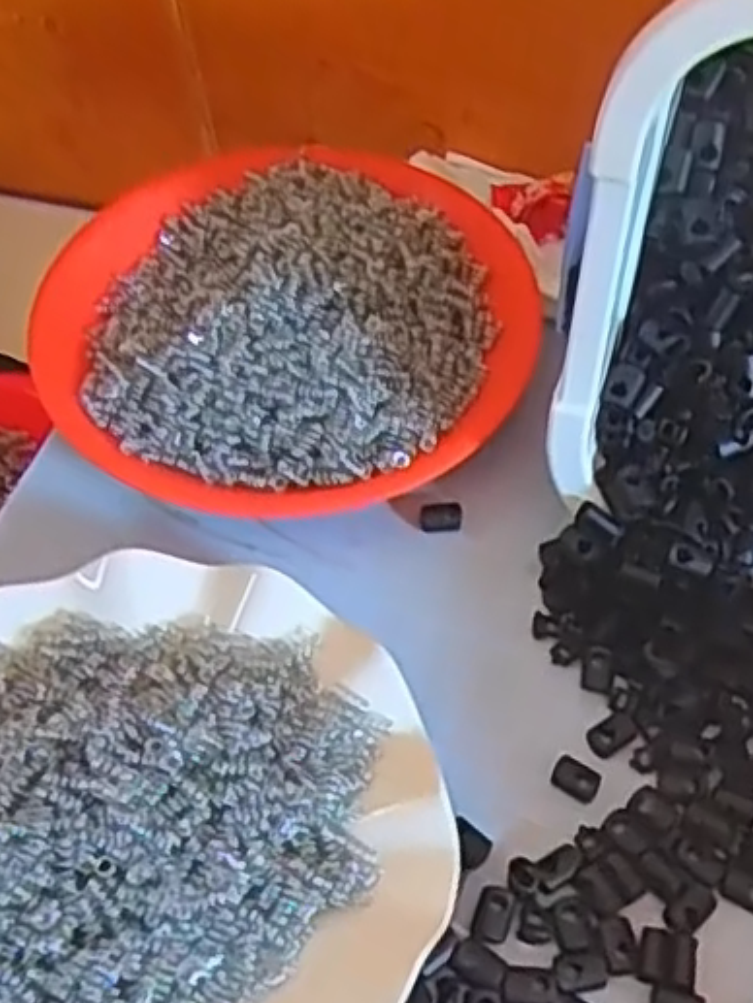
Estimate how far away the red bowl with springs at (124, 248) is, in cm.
44.3
